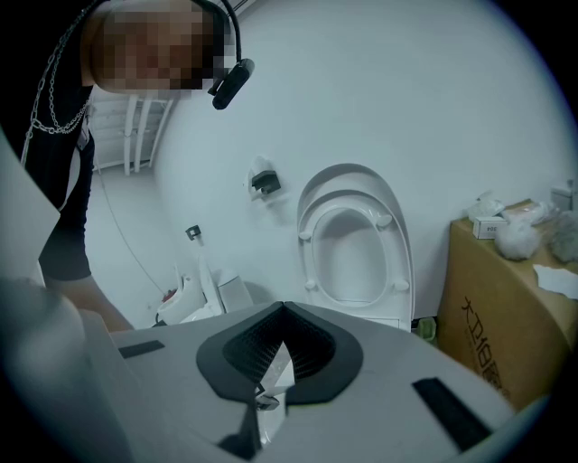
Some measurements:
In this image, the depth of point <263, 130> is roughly 61.2 cm.
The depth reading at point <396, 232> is 28.8 cm.
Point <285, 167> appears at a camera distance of 63.1 cm.
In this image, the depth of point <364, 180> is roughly 35.5 cm.
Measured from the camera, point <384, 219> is 29.3 cm away.
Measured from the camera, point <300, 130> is 53.3 cm away.
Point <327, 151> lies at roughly 51.5 cm from the camera.
